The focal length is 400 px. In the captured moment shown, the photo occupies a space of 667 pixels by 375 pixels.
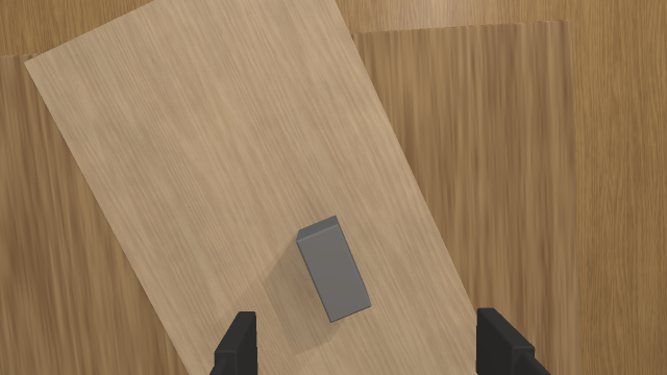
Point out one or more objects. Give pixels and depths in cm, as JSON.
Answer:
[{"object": "block", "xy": [332, 269], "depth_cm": 25.1}]

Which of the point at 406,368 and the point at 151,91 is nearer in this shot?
the point at 151,91

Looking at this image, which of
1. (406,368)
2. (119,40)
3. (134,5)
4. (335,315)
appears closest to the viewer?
(335,315)

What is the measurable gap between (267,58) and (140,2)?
837 millimetres

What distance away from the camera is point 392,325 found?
0.296m

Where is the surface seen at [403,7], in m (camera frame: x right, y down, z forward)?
(0.166, -0.425, 0.947)

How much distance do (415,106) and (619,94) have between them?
961 millimetres

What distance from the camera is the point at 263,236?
288 mm

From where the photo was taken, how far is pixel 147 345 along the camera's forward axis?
0.961ft

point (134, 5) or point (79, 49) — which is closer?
point (79, 49)

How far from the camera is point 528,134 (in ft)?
0.946

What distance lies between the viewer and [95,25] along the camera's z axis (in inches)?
36.61

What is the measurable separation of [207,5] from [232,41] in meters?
0.029

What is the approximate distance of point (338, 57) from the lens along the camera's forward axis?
279 millimetres

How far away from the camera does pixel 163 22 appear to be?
0.274 meters

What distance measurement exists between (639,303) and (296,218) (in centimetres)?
113.0

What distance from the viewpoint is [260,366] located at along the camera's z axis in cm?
29.6

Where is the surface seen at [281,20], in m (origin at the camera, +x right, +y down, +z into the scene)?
(-0.036, -0.115, 0.276)
